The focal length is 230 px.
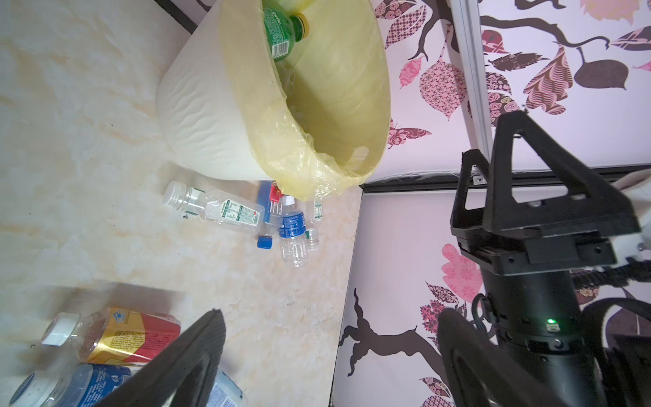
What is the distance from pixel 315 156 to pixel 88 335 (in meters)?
0.336

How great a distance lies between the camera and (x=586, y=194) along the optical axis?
13.2 cm

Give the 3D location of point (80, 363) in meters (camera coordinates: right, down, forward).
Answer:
(-0.306, 0.195, 0.279)

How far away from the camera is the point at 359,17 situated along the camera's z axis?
0.343 meters

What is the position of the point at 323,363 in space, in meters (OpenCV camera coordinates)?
(-0.018, 0.469, 0.673)

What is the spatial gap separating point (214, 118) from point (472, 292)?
29.23 inches

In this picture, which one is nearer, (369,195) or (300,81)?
(300,81)

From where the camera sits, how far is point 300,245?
0.536 metres

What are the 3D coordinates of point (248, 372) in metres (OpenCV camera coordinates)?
(-0.171, 0.355, 0.481)

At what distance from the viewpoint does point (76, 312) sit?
29.1 cm

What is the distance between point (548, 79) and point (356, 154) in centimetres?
37.3

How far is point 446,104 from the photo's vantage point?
0.517m

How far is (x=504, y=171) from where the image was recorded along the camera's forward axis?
0.149 m

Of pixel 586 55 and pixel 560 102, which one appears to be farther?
pixel 560 102

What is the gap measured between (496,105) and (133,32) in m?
0.674

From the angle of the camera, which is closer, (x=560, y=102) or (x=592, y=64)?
(x=592, y=64)

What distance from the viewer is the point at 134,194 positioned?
1.121 ft

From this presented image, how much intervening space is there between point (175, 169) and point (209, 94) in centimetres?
19.9

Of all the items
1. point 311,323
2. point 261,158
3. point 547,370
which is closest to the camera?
point 547,370

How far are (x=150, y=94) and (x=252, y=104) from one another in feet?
0.908

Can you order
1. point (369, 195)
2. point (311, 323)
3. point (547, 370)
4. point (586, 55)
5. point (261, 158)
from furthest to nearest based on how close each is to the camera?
point (369, 195) > point (311, 323) > point (586, 55) > point (261, 158) > point (547, 370)

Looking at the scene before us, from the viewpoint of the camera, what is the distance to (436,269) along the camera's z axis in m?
0.715

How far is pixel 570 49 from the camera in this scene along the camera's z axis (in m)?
0.353
